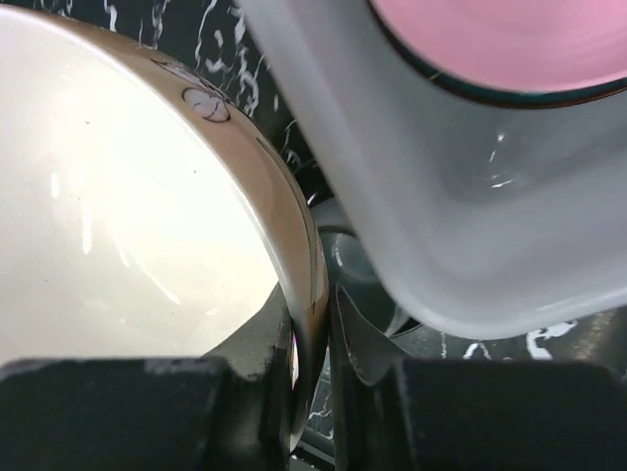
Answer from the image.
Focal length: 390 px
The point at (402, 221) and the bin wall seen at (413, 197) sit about 2.9 centimetres from each other.
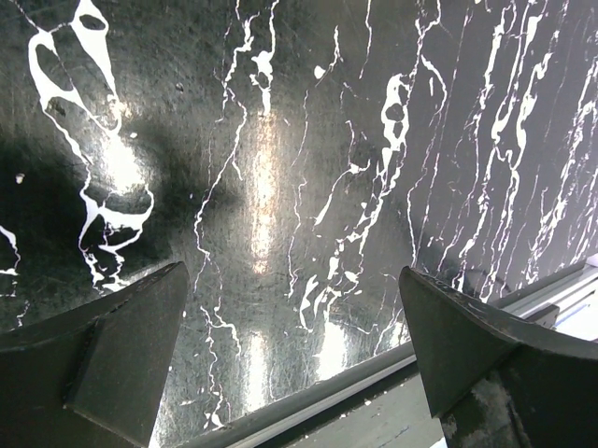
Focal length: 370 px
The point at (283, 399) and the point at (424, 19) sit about 26.1 centimetres from each other.
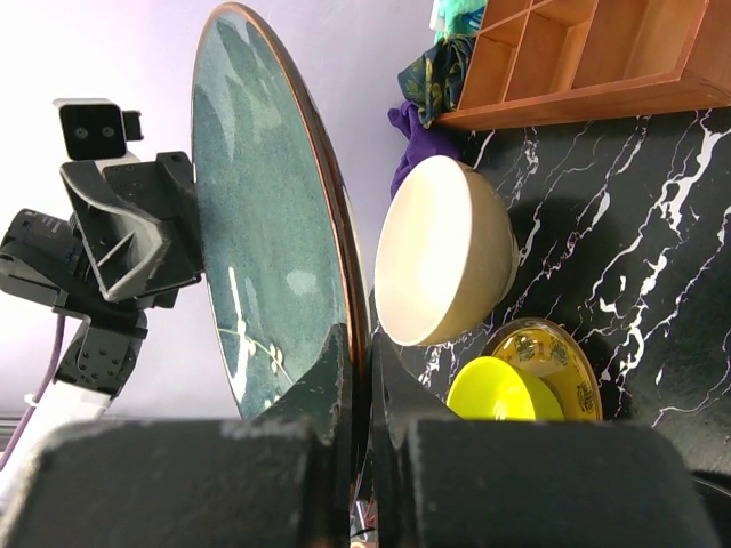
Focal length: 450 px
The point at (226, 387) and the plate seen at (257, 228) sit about 68.6 centimetres from each other.
